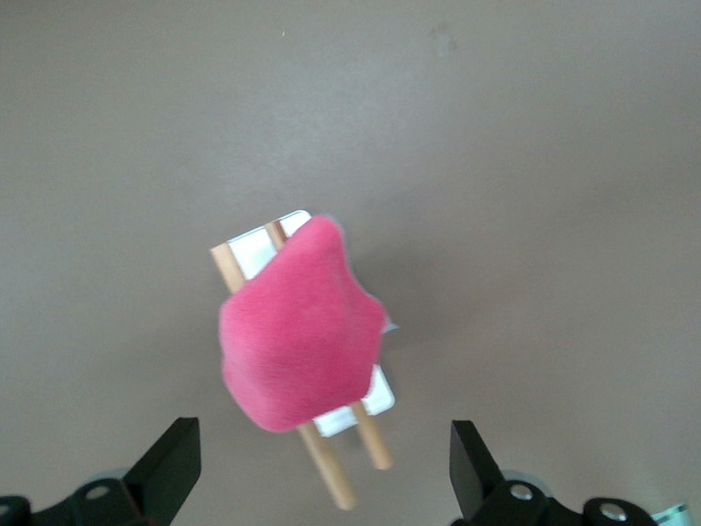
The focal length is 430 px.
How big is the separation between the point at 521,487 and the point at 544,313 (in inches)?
16.85

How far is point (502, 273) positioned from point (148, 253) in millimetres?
381

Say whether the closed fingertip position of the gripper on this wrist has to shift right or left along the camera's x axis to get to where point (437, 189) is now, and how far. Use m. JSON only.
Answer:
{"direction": "right", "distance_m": 0.100}

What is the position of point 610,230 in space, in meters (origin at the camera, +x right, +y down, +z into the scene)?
(0.296, -0.043, 0.486)

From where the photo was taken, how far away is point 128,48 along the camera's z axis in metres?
0.403

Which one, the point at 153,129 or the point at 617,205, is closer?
the point at 153,129

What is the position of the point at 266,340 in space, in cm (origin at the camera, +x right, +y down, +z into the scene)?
(-6.4, 5.3, 31.1)

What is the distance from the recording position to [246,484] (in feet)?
1.585

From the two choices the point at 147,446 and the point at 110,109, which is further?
the point at 147,446

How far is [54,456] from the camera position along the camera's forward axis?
17.84 inches

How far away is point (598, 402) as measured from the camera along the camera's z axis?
20.42 inches

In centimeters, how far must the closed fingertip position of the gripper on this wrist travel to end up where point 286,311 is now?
16.4

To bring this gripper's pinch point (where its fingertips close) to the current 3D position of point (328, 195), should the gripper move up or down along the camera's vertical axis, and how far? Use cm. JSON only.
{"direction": "up", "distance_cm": 13.8}

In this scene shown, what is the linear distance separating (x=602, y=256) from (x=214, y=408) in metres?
0.474

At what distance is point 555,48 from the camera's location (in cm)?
44.8

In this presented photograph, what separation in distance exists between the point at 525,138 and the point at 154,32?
390 mm

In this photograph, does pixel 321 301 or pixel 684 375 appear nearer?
pixel 321 301

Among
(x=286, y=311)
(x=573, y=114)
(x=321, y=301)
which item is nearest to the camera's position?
(x=286, y=311)

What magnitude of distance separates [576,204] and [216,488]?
52.0 cm

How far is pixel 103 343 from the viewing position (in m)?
0.441

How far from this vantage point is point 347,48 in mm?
425

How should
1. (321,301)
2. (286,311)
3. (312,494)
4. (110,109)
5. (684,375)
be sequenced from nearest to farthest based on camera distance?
(286,311)
(321,301)
(110,109)
(312,494)
(684,375)

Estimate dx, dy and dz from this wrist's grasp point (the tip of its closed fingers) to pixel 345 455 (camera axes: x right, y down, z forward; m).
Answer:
(0.001, 0.156, 0.328)

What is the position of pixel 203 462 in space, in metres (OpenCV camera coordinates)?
(-0.169, 0.219, 0.473)

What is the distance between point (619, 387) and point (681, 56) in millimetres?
385

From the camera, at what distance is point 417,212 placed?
1.502 ft

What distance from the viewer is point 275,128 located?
1.407 ft
